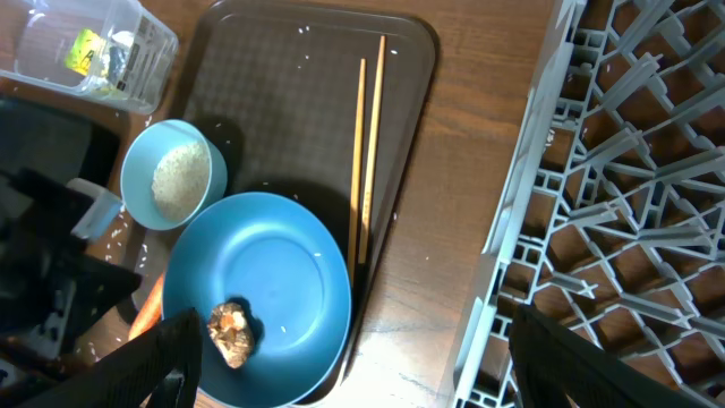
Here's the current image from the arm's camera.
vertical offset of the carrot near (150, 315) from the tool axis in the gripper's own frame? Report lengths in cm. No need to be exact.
down by 21 centimeters
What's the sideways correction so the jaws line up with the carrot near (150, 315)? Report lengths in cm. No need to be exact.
left by 23 centimeters
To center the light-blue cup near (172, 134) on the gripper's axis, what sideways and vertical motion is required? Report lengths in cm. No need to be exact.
left by 22 centimeters, then down by 3 centimeters
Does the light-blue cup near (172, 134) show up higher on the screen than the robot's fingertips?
yes
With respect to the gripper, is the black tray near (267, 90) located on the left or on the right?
left
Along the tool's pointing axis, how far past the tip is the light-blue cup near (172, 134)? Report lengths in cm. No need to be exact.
34 centimeters
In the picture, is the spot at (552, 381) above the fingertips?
no
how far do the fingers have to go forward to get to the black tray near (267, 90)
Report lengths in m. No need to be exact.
0.36 meters
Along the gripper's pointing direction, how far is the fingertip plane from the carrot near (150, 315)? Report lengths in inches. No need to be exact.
9 inches
